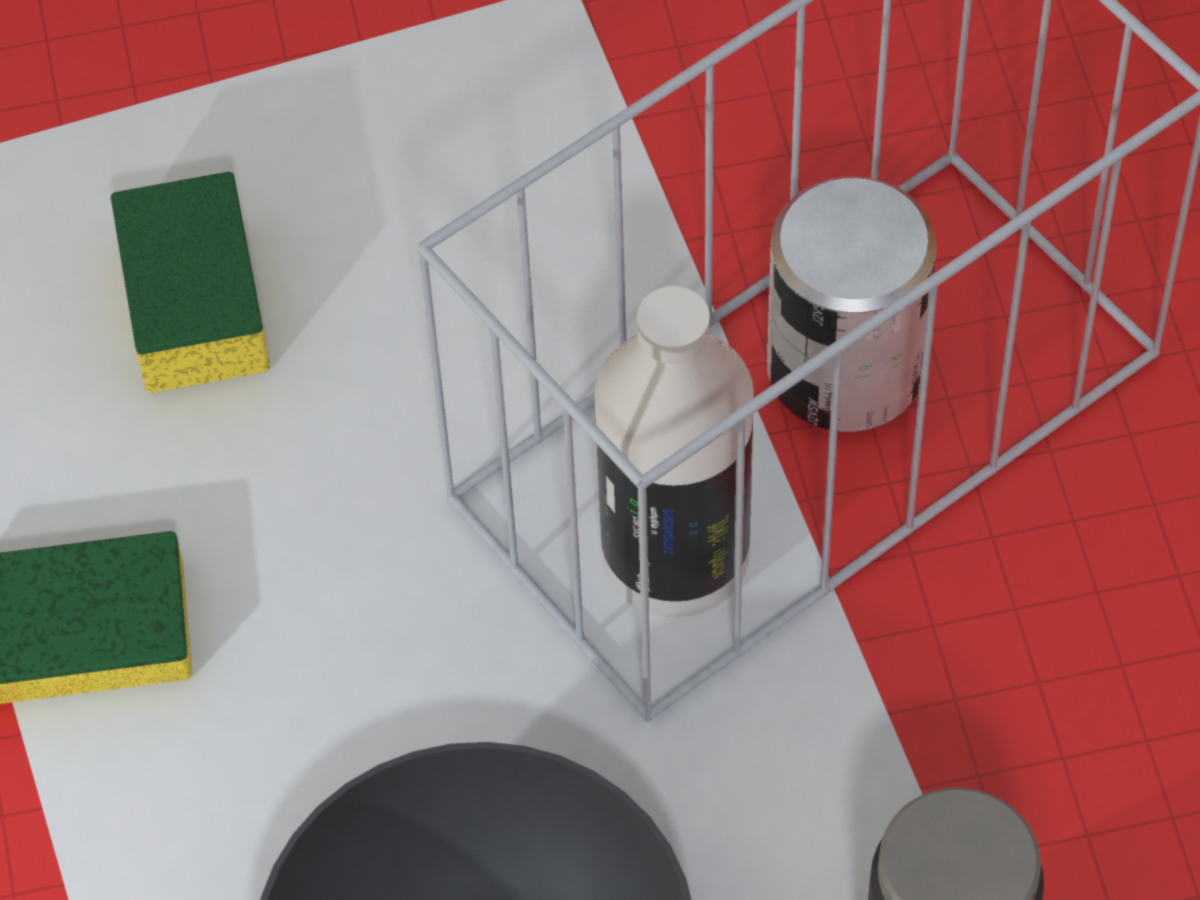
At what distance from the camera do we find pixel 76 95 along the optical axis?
1792mm

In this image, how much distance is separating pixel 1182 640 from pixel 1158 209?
0.779 ft

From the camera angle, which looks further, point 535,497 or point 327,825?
point 535,497

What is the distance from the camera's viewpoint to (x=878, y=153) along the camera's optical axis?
66.82 inches

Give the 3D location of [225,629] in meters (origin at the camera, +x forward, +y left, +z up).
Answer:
(1.631, 0.171, -0.082)

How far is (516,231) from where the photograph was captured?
1.74 m

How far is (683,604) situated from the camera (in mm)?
1619

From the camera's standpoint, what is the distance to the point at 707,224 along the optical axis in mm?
1637

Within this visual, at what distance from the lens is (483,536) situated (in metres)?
1.65

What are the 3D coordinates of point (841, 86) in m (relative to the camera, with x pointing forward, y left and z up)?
(1.784, -0.120, 0.181)

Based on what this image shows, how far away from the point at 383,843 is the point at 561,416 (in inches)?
9.64

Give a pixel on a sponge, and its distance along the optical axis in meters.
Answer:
(189,282), 1.682 meters

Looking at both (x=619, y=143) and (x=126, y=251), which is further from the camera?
(x=126, y=251)

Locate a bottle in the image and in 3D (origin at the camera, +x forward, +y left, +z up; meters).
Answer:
(648, 426), at (1.506, -0.020, 0.010)

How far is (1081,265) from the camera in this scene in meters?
1.73

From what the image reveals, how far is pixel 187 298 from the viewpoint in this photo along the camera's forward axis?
66.03 inches

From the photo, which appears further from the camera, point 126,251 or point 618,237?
point 126,251

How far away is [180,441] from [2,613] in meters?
0.13

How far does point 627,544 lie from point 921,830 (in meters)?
0.23
